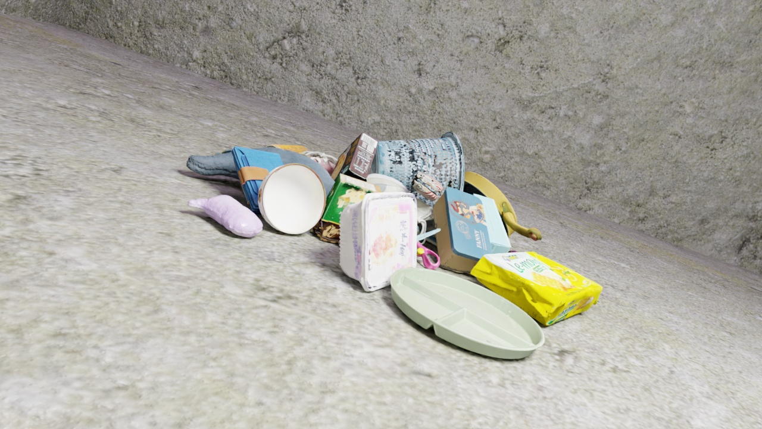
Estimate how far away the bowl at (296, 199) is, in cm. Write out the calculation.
Opposite edges: (292, 163), (292, 234)
Real span ≈ 11.7 cm
Span in pixels = 234 - 163 = 71 px
Focal length ≈ 550 px
Distance from the camera = focal length · real span / span in pixels = 550 · 11.7 / 71 = 90.6 cm
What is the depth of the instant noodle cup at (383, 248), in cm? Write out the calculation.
Opposite edges: (375, 192), (374, 291)
Real span ≈ 14.9 cm
Span in pixels = √((375 - 374)² + (291 - 192)²) = 99 px
Distance from the camera = focal length · real span / span in pixels = 550 · 14.9 / 99 = 82.8 cm
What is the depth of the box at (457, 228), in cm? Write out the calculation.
Opposite edges: (450, 188), (469, 273)
Real span ≈ 16.5 cm
Span in pixels = √((469 - 450)² + (273 - 188)²) = 87 px
Distance from the camera = focal length · real span / span in pixels = 550 · 16.5 / 87 = 104.3 cm
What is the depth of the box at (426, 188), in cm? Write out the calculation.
Opposite edges: (414, 177), (440, 195)
Real span ≈ 6.6 cm
Span in pixels = √((440 - 414)² + (195 - 177)²) = 32 px
Distance from the camera = focal length · real span / span in pixels = 550 · 6.6 / 32 = 113.4 cm
